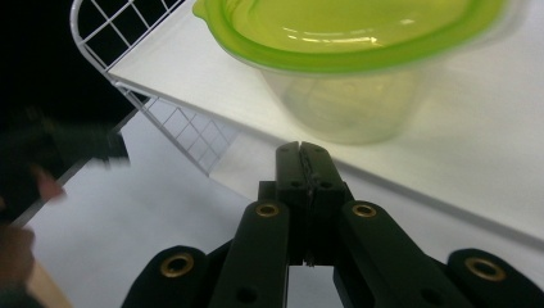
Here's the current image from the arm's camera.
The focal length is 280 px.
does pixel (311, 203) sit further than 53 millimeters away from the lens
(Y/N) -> Y.
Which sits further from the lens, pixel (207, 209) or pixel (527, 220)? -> Pixel (207, 209).
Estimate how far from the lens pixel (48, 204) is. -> 447 millimeters.
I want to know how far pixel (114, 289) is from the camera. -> 340 millimeters.
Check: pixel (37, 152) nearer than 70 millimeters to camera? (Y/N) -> N.
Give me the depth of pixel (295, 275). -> 296 millimeters.
